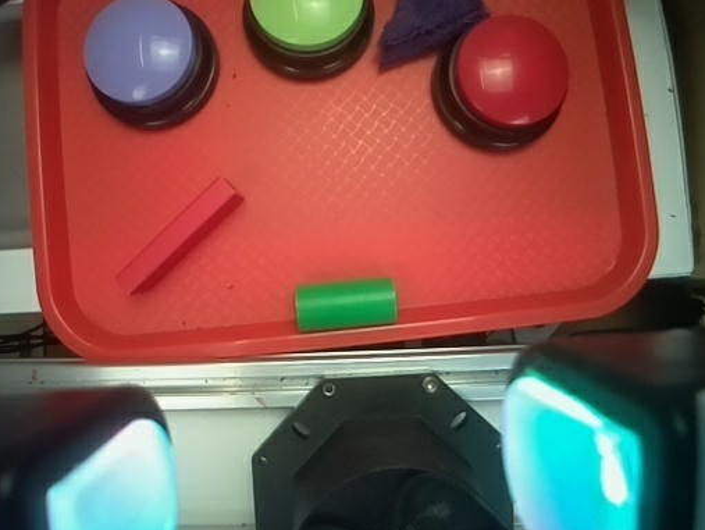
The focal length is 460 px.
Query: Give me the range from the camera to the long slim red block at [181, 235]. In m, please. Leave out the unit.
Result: 0.273
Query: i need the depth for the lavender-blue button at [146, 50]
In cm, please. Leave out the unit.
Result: 26.6
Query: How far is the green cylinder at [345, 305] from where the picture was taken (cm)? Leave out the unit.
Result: 27.4
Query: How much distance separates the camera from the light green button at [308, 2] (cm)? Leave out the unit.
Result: 26.8
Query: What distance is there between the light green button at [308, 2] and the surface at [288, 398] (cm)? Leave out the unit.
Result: 24.2
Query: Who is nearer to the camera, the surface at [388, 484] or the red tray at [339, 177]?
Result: surface at [388, 484]
